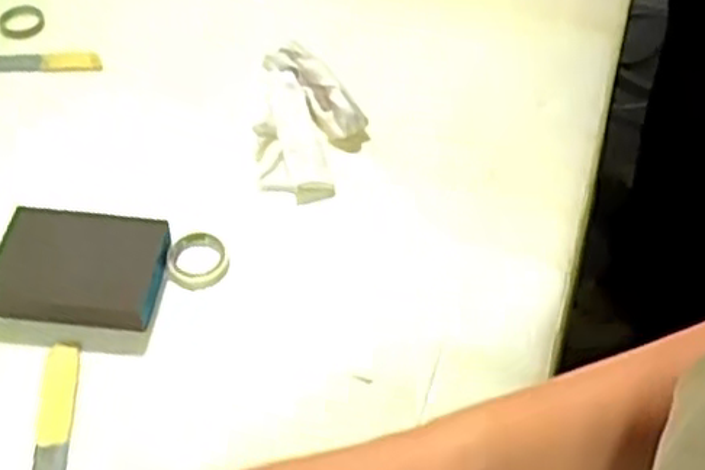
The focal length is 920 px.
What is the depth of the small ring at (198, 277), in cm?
59.5
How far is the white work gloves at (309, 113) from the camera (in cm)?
66.6
